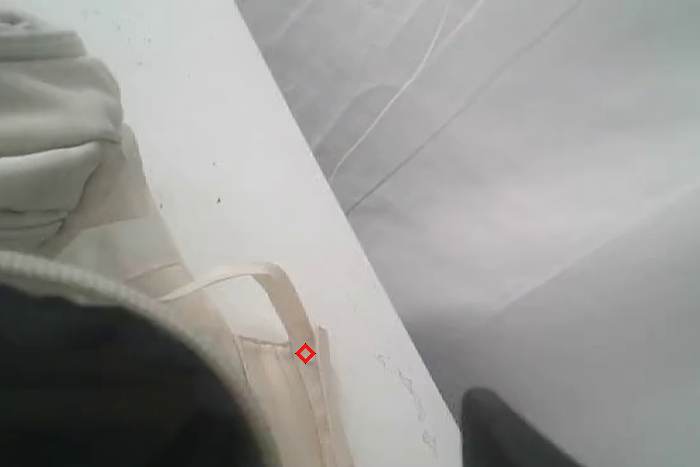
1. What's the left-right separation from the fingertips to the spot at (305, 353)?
2.4 cm left
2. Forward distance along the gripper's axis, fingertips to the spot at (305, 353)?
29.6 cm
